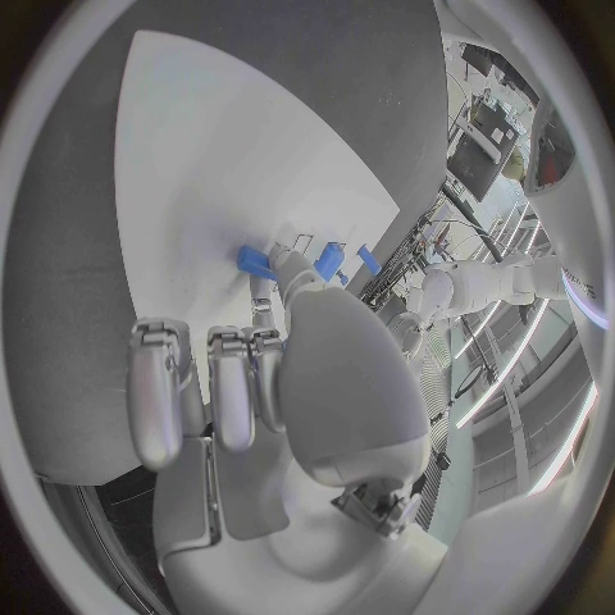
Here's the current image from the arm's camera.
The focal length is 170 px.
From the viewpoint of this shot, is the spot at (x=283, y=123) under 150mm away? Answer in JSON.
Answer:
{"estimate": true}
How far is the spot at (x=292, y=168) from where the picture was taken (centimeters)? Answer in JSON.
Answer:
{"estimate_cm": 10.1}
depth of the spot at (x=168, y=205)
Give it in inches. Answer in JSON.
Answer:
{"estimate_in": 2.5}
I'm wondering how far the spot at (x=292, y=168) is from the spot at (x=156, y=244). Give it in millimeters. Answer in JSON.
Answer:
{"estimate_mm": 90}
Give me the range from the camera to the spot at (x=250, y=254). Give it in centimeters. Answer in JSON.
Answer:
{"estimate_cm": 11.9}
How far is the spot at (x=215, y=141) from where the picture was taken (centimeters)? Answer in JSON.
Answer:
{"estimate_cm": 6.1}
